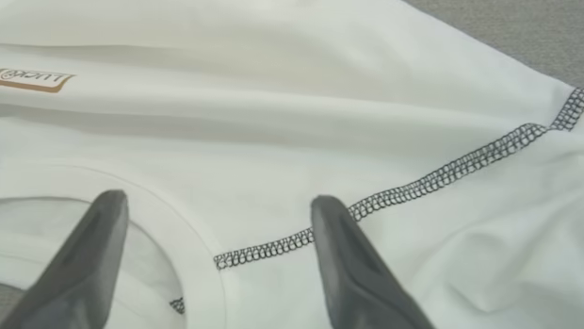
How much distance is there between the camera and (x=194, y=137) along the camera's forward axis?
0.722 feet

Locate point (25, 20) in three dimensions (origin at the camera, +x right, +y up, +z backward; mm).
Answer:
(-151, 84, -245)

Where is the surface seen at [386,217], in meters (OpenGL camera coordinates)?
(0.037, -0.021, -0.195)

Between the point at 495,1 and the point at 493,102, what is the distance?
11.9 cm

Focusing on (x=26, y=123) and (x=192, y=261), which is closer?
(x=192, y=261)

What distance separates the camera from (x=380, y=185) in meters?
0.206

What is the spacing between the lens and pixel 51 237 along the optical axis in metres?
0.187

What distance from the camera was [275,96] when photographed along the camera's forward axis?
0.209 meters

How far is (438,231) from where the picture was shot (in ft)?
0.625

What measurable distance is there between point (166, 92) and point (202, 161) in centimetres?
3.6

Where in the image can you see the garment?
(258, 80)

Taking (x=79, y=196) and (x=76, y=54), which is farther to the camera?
(x=76, y=54)

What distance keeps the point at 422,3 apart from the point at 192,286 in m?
0.224

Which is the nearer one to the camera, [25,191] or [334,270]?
[334,270]

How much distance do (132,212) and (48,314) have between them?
0.418 ft

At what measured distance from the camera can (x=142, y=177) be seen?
0.202 m

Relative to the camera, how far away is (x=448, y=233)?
0.187m

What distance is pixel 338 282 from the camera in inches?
3.48
